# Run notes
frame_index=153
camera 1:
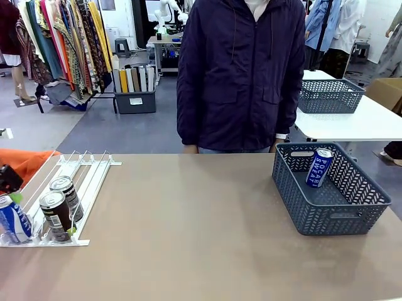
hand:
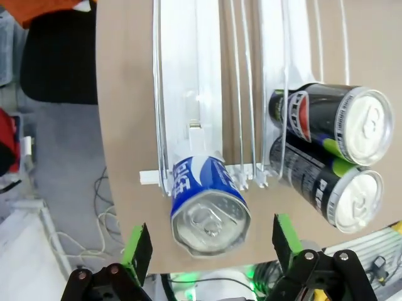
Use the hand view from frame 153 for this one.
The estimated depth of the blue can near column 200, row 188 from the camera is 13.7 cm.
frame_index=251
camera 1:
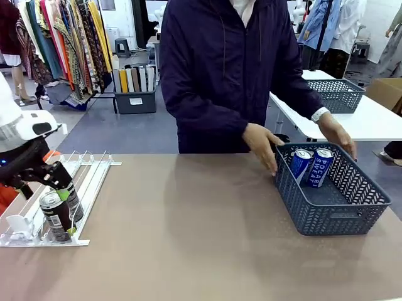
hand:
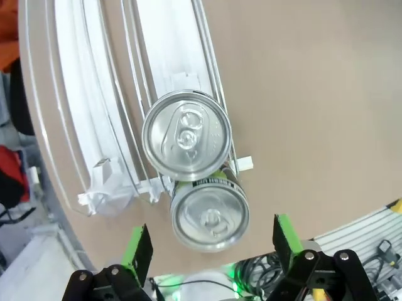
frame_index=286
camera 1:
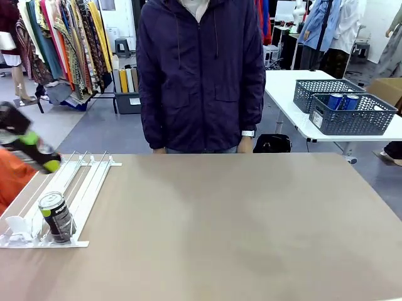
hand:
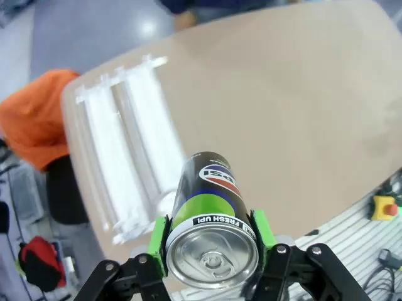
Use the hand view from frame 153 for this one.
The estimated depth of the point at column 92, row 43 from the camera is 62.0 cm.
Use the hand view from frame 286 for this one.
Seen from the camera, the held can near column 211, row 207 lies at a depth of 12.1 cm.
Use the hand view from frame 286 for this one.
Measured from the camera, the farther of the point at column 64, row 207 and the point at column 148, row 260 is the point at column 64, row 207.
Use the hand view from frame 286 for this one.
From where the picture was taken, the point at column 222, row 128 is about 50.4 cm away.
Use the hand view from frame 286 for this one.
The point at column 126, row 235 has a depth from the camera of 47.0 cm.
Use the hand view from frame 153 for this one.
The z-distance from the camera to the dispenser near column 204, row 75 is 24.1 cm.
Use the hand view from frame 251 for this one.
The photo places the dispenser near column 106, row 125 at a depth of 26.5 cm.
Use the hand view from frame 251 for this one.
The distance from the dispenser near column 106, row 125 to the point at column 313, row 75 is 28.0 cm.
